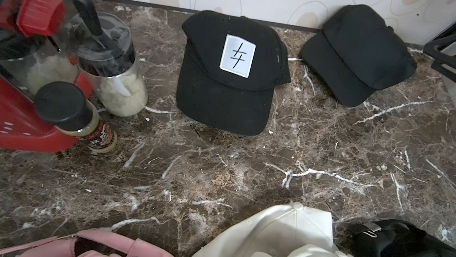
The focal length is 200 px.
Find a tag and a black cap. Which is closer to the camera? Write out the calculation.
Tag: at (237, 56), depth ~ 30.9 cm
Black cap: at (357, 55), depth ~ 39.9 cm
Comparison: 30.9 < 39.9
Closer: tag
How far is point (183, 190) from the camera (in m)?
0.286
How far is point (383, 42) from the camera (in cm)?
38.3
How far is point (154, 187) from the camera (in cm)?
27.8
